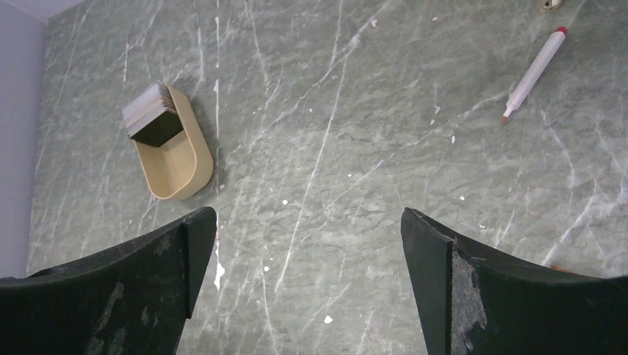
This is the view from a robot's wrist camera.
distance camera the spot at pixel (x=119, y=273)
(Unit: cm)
7.9 cm

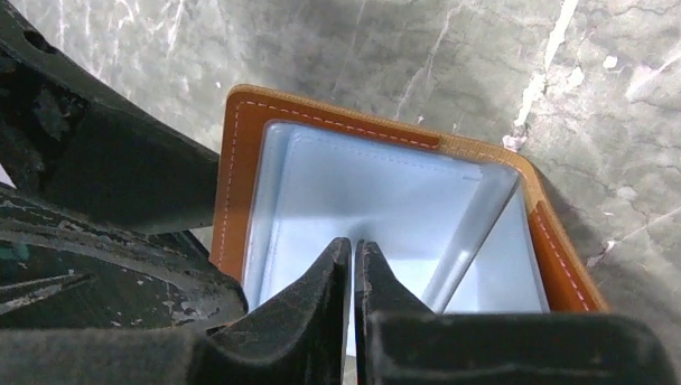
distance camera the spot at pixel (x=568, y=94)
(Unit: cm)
12.1 cm

